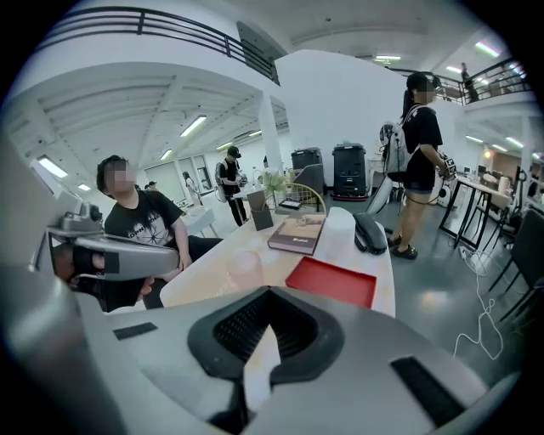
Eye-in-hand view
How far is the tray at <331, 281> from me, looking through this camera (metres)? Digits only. 0.273
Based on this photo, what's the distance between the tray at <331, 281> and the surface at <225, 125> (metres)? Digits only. 4.698
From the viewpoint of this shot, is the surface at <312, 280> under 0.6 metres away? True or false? True
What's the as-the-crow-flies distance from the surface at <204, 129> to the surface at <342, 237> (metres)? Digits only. 4.684
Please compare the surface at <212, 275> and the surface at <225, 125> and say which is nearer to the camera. surface at <212, 275>
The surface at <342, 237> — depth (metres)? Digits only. 0.302
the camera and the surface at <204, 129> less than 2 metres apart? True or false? False
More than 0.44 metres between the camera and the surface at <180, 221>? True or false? True
